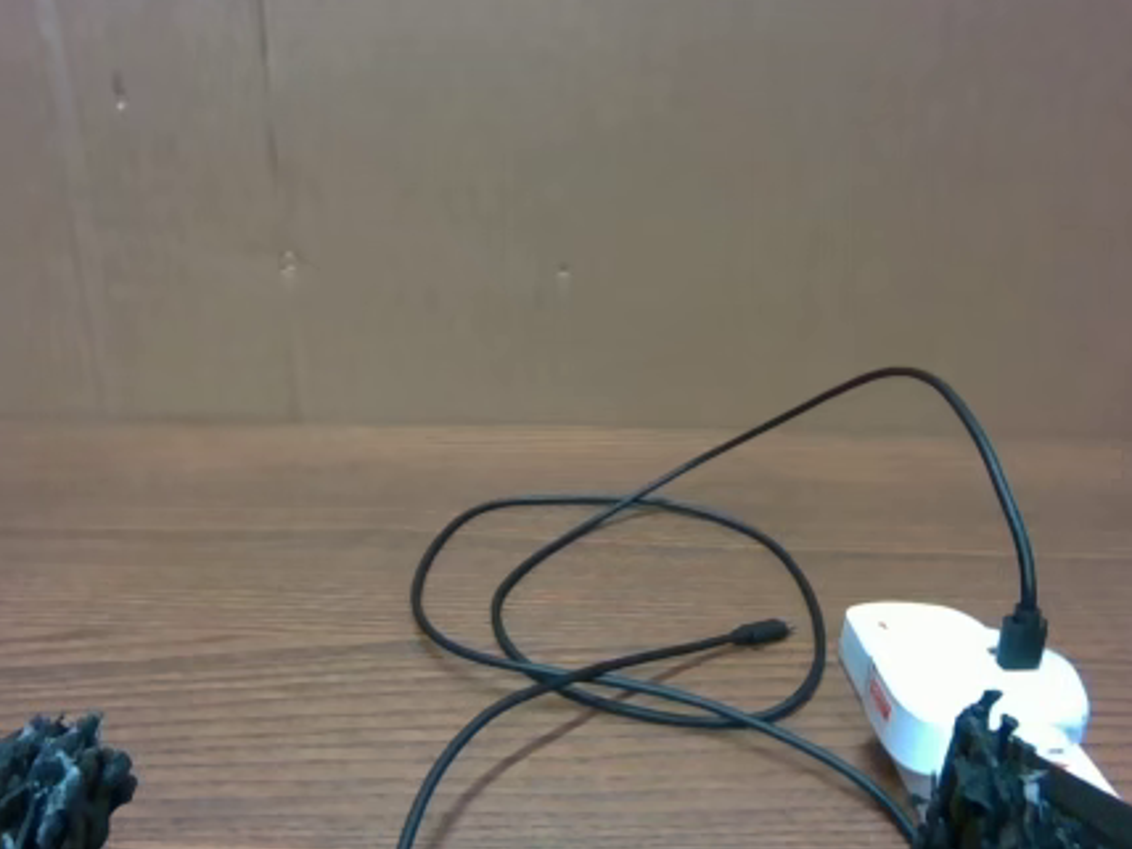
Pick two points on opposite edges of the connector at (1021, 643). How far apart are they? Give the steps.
True size: about 2.2 cm
Opposite edges: (1014, 668), (1032, 607)
Apparent size = sqrt((1032 - 1014)^2 + (668 - 607)^2) = 64 px
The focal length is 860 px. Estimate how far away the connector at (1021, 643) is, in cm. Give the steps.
Distance from the camera = focal length * true size / apparent size = 860 * 2.2 / 64 = 29.6 cm
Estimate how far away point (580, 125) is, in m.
0.554
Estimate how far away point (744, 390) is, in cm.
62.6
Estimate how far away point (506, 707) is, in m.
0.352
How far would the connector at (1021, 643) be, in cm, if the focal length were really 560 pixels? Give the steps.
Distance from the camera = focal length * true size / apparent size = 560 * 2.2 / 64 = 19.2 cm
